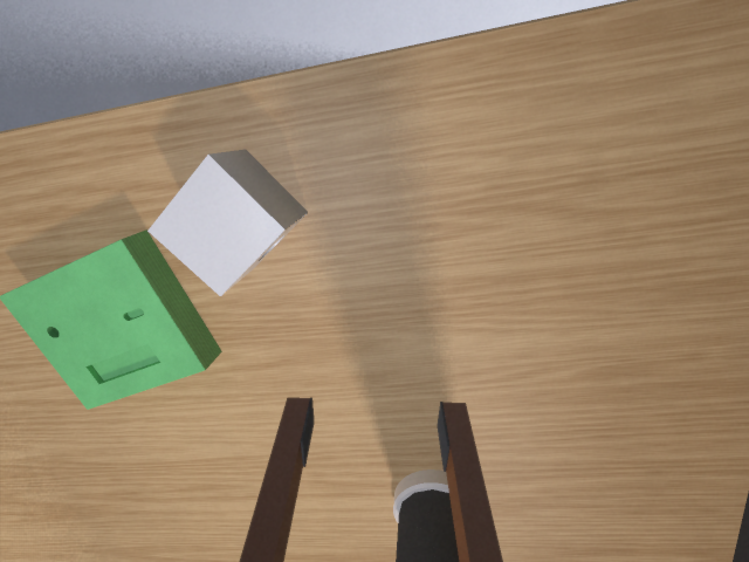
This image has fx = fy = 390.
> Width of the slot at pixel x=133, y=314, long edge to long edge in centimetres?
0.8
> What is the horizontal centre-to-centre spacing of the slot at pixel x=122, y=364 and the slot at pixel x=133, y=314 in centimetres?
6.1
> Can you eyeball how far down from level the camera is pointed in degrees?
67
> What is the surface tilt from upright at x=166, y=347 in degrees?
90
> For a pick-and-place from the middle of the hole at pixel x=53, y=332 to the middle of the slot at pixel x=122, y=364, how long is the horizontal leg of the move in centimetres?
7.1
